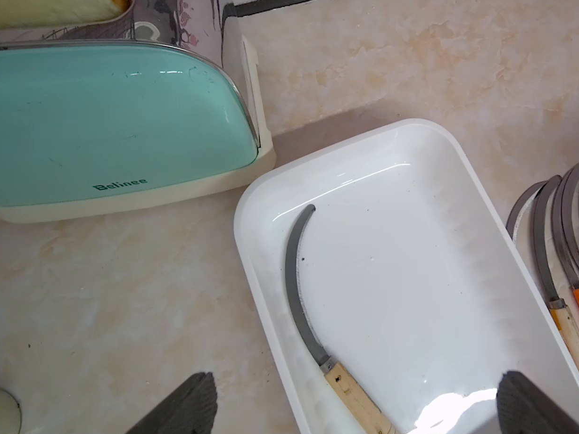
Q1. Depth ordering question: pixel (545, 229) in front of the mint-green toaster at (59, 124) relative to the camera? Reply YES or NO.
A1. NO.

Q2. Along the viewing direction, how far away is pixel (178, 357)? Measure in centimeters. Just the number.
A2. 34.6

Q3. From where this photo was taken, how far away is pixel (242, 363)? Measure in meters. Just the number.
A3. 0.341

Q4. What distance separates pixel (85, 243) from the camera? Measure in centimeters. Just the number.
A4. 37.9

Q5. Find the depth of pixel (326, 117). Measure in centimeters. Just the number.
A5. 40.3

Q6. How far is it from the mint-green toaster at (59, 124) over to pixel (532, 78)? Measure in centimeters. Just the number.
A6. 54.6

